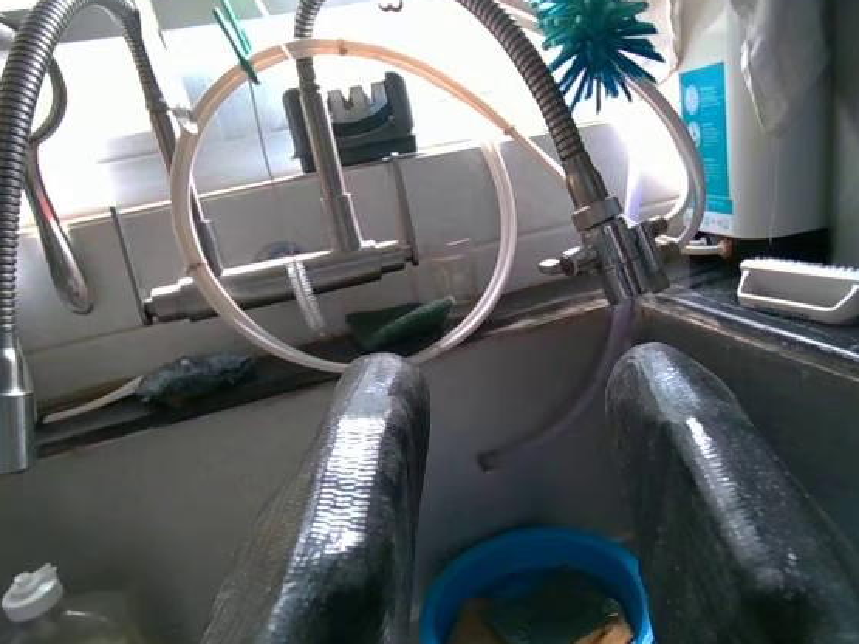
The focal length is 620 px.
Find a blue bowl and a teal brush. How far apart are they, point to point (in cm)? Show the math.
Blue bowl: at (533, 550), depth ≈ 46.8 cm
Teal brush: at (587, 20), depth ≈ 29.9 cm
Offset across the image ≈ 31.5 cm
Depth offset = 46.8 - 29.9 = 16.9 cm
Distance = sqrt(offset across the image^2 + depth offset^2) = sqrt(31.5^2 + 16.9^2) = 35.7 cm
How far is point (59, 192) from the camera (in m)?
0.413
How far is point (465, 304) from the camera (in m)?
0.461
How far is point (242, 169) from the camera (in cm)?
43.4
